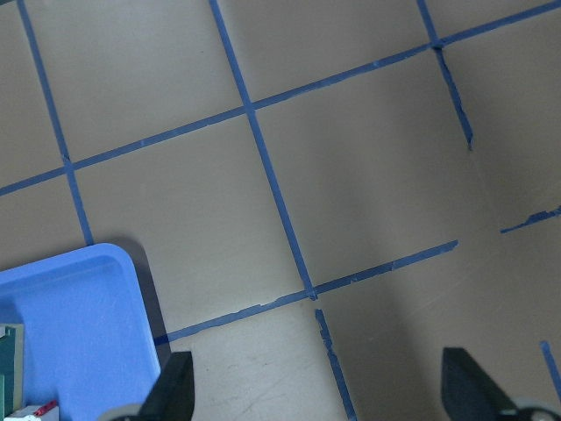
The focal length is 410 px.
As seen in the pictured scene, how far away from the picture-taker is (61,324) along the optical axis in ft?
1.65

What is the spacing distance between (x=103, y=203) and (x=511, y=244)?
1.643 feet

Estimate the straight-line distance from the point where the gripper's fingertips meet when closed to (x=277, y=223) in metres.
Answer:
0.34

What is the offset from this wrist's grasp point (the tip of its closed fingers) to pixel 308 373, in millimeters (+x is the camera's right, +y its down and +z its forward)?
(18, 138, 327)

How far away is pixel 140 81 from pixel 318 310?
365 millimetres

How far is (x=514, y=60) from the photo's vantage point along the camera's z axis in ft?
1.61

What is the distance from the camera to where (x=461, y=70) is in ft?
1.62

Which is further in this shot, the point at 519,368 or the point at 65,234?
the point at 65,234

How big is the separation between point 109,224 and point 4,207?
14.0 cm

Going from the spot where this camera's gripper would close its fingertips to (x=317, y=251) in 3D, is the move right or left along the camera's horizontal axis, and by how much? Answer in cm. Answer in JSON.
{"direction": "right", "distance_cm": 2.9}

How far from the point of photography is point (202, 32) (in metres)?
0.52

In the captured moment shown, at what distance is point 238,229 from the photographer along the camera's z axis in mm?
500

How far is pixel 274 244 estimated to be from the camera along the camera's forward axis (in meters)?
0.50

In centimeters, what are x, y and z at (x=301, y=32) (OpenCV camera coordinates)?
(2.2, -22.1, 50.8)

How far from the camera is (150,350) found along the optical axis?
1.614ft

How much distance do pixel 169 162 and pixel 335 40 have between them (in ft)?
0.84

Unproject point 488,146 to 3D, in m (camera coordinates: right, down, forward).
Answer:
(0.246, -0.076, 0.488)

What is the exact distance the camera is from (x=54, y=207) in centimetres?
51.4

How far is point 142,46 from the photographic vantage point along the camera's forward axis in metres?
0.52

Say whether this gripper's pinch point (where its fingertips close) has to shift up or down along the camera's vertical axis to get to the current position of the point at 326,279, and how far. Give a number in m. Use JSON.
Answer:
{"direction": "down", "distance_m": 0.026}

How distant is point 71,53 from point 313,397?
530 mm

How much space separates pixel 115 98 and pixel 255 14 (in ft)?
0.68

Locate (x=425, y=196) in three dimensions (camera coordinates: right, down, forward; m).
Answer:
(0.170, -0.015, 0.490)
